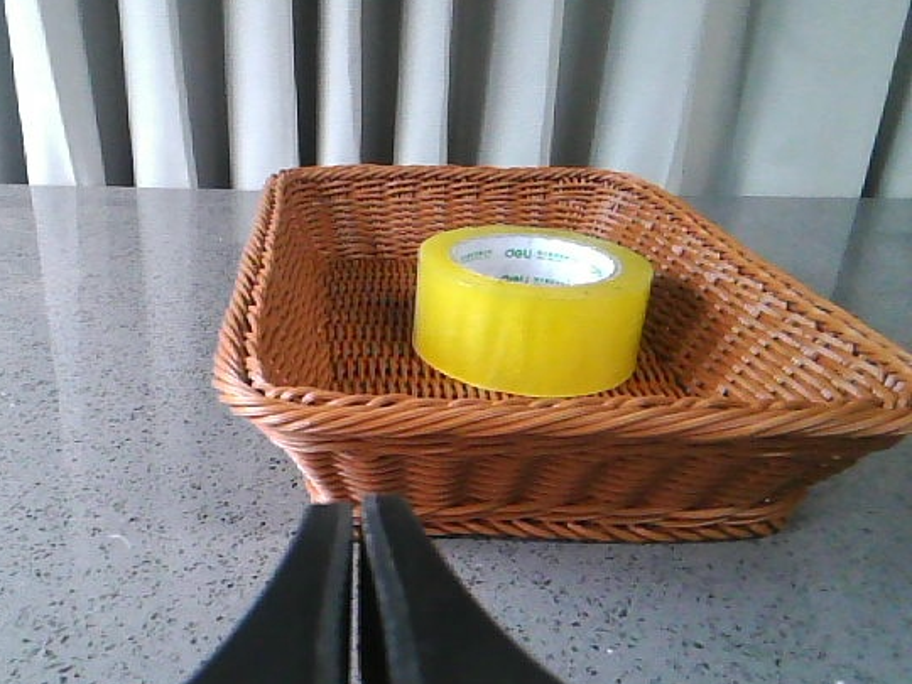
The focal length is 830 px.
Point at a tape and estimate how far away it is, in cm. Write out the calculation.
Pixel: (527, 309)
Endpoints: (416, 301), (642, 321)
Apparent size = √((642 − 416)² + (321 − 301)²) = 227 px
Physical size ≈ 10.3 cm
Distance = focal length × physical size ÷ apparent size = 830 × 10.3 ÷ 227 = 37.7 cm
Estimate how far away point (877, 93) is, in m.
0.736
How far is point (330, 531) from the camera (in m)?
0.102
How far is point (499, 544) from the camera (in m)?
0.292
